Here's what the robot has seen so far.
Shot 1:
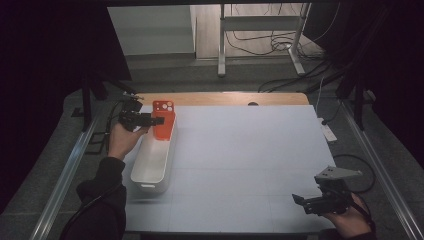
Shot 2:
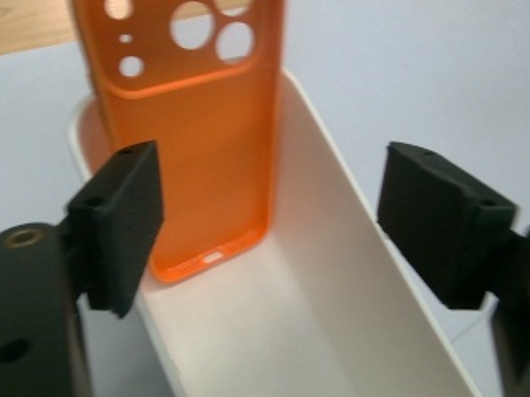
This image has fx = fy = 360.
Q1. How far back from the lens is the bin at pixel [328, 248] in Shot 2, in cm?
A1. 18.0 centimeters

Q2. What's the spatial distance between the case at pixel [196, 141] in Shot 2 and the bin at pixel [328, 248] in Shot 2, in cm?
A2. 8.3 centimeters

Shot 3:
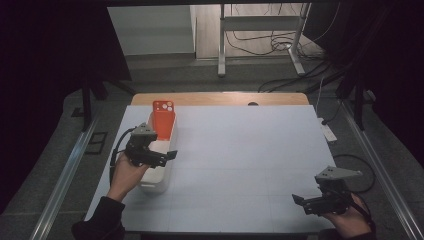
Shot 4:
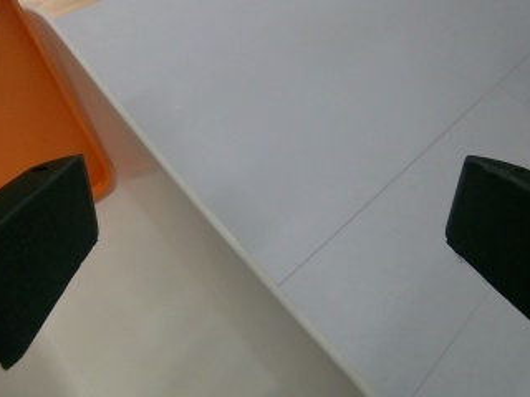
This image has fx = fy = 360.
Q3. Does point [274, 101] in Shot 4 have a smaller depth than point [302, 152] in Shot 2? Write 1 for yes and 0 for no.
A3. 0

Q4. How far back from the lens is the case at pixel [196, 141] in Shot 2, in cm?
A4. 15.6 centimeters

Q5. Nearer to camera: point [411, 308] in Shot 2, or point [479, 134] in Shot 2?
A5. point [411, 308] in Shot 2

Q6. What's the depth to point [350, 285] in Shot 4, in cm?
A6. 22.5 centimeters

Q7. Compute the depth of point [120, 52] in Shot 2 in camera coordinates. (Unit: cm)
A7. 11.7 centimeters

